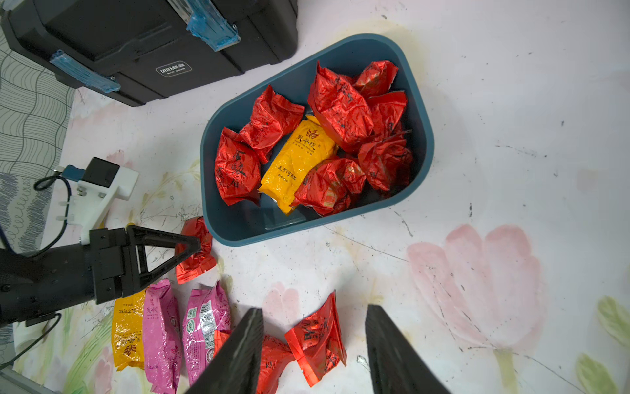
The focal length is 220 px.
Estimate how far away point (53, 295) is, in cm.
20.0
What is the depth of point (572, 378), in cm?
16.8
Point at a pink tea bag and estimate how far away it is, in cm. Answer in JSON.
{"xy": [206, 317], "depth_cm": 27.3}
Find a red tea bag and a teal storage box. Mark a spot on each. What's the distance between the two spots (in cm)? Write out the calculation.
Red tea bag: at (237, 163), depth ≈ 28.2 cm
Teal storage box: at (243, 223), depth ≈ 28.6 cm
Offset across the image ≈ 7.3 cm
Depth offset = 28.6 - 28.2 = 0.4 cm
Distance = √(offset across the image² + depth offset²) = √(7.3² + 0.4²) = 7.3 cm
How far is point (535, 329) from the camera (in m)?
0.181
